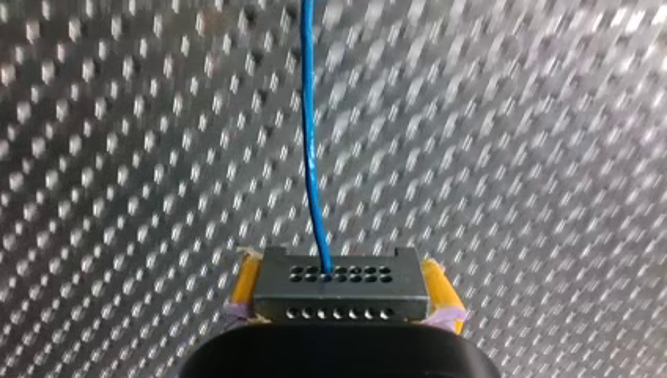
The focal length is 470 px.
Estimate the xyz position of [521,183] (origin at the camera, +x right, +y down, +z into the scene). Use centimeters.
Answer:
(10.6, -1.1, 27.1)

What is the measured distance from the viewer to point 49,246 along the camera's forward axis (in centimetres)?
28.4

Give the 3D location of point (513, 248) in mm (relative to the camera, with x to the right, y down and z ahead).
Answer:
(110, 28, 294)

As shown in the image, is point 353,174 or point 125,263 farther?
point 125,263

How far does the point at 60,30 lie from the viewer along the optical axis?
22.3 cm

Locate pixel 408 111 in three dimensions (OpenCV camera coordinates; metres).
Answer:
(0.038, -0.047, 0.247)

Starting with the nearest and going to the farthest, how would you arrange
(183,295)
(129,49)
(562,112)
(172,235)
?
(129,49) → (562,112) → (172,235) → (183,295)

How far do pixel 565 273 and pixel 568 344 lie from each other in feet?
0.22

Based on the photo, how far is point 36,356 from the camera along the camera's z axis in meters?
0.33

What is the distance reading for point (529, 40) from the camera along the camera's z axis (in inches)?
9.05

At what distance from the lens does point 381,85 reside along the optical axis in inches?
9.43

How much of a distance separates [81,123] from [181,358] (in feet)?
0.58

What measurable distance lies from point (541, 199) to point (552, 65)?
3.08 inches

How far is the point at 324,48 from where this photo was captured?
0.23 meters

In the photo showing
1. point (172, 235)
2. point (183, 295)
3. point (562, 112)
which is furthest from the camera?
point (183, 295)

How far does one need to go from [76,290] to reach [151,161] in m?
0.11

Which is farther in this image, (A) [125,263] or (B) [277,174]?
(A) [125,263]

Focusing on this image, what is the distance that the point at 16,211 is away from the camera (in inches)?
10.68

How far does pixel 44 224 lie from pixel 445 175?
9.16 inches

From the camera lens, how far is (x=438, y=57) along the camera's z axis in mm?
233

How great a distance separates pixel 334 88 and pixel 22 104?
158mm

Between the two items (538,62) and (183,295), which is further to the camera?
(183,295)

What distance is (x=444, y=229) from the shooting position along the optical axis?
285 millimetres
